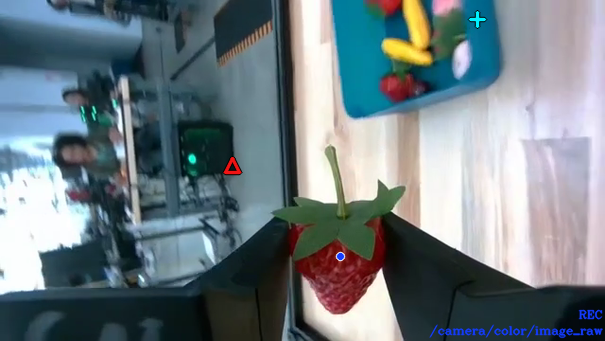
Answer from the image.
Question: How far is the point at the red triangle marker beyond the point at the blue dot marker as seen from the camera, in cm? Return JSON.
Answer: {"estimate_cm": 288}

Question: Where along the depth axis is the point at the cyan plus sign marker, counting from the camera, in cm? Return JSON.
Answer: {"estimate_cm": 21}

